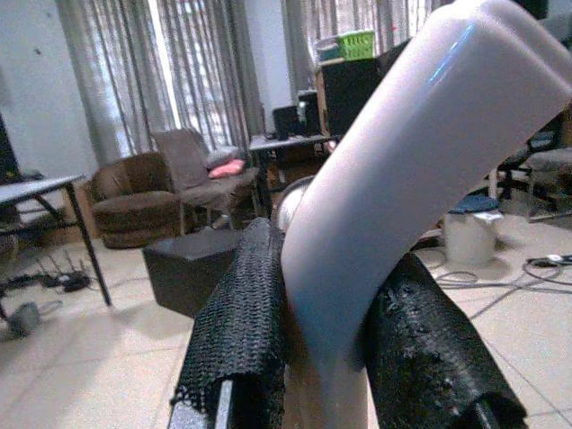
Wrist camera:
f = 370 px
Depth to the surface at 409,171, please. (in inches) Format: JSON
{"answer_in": 2.4}
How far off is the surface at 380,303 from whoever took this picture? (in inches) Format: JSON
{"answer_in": 2.6}
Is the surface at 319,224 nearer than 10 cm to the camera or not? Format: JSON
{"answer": true}
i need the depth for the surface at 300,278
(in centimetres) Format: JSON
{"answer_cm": 6.9}
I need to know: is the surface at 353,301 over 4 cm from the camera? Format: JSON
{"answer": true}
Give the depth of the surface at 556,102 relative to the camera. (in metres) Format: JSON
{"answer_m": 0.062}
